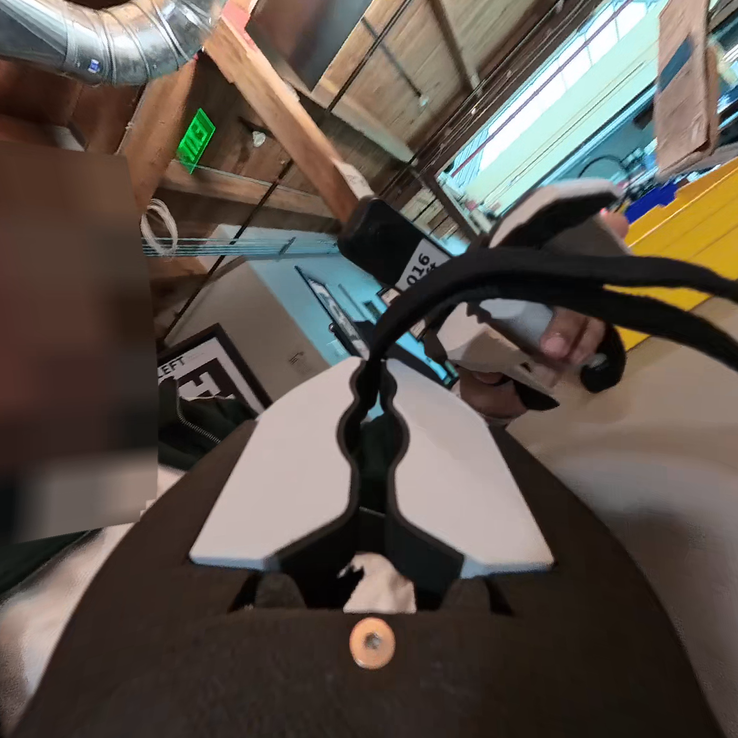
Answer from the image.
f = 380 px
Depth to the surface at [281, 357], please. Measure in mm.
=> ~4499 mm.
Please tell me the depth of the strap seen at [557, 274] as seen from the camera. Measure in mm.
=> ~101 mm.
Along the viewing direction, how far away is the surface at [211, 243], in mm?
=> ~3862 mm.
